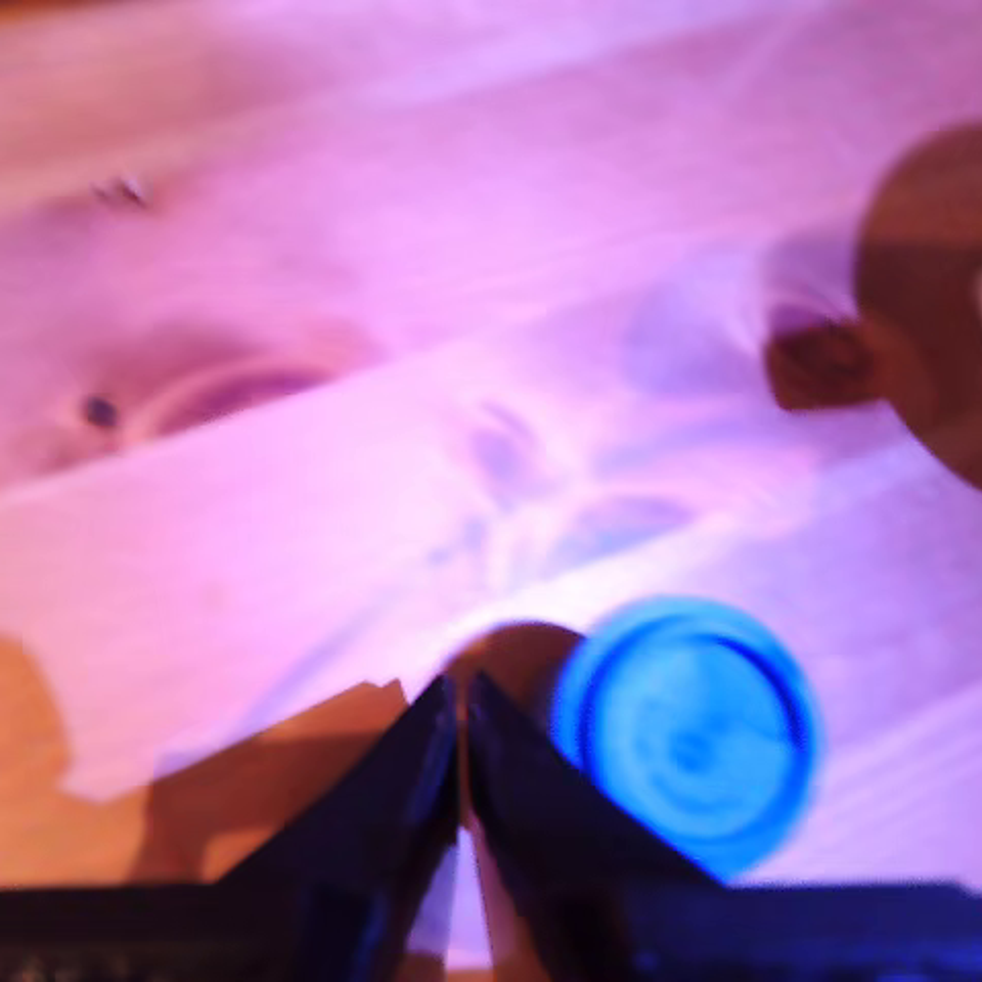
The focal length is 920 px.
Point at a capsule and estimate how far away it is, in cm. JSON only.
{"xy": [684, 733], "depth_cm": 12.7}
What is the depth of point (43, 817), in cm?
14.9
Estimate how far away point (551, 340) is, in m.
0.179
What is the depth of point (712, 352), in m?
0.184
